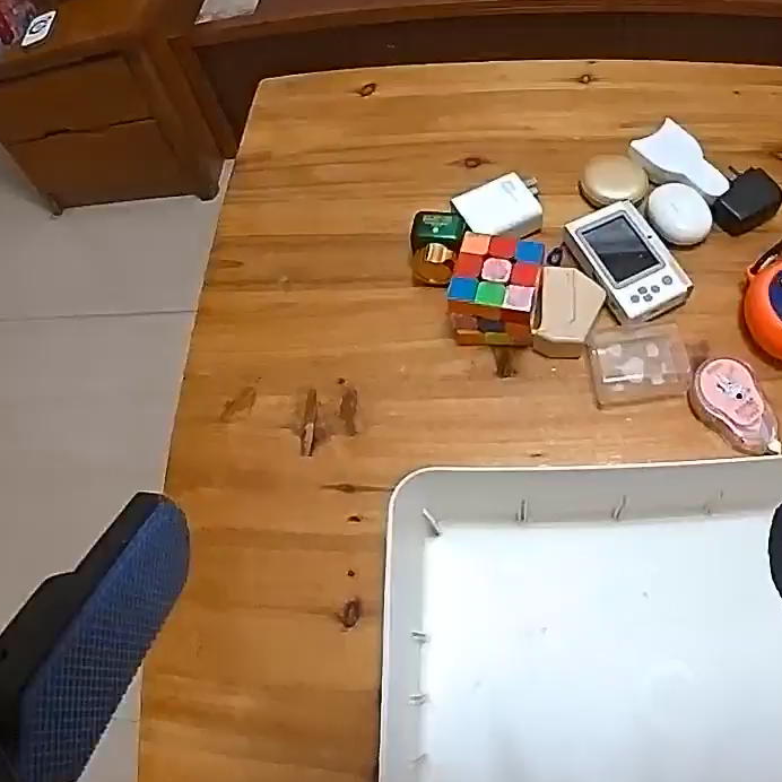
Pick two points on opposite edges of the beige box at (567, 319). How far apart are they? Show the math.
Real span ≈ 6.5 cm
Edges: (561, 358), (576, 268)
Apparent span = √((576 − 561)² + (358 − 268)²) = 91 px
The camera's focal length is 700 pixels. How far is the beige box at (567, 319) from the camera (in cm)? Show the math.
Distance = focal length × real span / apparent span = 700 × 6.5 / 91 = 50.0 cm
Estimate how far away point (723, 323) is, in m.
0.48
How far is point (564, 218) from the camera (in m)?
0.53
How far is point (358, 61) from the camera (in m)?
1.29
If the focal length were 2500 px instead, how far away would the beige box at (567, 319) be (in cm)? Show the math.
Distance = focal length × real span / apparent span = 2500 × 6.5 / 91 = 178.6 cm
